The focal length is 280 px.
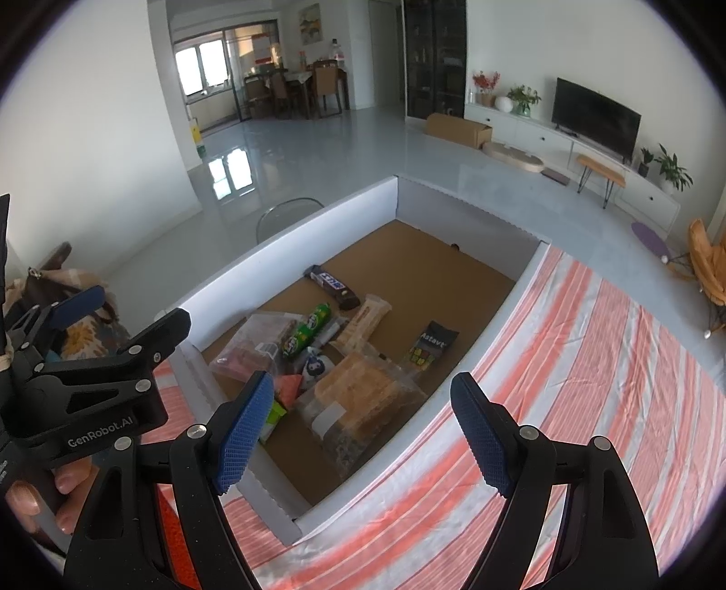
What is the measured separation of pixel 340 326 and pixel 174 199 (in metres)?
1.847

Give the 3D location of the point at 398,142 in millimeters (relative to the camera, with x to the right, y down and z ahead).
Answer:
(385, -1580, 2481)

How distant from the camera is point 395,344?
367 mm

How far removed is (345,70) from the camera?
311.4 centimetres

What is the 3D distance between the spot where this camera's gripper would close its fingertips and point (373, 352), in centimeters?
18.6

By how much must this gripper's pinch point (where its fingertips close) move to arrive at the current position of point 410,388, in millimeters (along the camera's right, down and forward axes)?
(49, 52, 135)

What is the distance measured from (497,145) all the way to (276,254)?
2800 millimetres

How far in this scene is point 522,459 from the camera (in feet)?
0.206

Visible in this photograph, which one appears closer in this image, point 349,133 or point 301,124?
point 349,133

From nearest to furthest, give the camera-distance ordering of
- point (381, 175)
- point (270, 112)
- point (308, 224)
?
point (308, 224) < point (381, 175) < point (270, 112)

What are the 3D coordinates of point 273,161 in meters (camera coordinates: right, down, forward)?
(-0.815, -1.307, 2.332)

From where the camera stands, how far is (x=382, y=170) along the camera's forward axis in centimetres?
203.5

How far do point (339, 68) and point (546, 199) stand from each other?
11.234ft

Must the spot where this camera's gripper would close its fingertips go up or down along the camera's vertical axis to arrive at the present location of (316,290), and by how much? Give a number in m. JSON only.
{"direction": "up", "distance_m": 0.050}

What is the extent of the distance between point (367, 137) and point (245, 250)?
2.034 meters

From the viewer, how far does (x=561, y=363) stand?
0.321 meters

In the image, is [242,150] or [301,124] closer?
[242,150]

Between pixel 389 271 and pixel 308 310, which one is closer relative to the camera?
pixel 308 310

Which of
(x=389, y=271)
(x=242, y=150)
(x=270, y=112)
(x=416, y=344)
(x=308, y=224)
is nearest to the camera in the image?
(x=416, y=344)

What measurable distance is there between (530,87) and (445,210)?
9.120ft

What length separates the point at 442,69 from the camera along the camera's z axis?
223.2 centimetres

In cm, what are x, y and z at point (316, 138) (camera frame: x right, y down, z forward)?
(-48.8, -178.9, 272.2)

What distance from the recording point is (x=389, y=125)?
2907mm

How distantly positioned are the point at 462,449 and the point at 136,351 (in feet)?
1.030

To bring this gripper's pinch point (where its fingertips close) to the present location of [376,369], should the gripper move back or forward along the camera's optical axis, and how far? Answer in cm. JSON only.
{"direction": "forward", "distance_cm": 15.3}

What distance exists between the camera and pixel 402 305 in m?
0.409

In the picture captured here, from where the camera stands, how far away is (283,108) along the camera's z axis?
138.70 inches
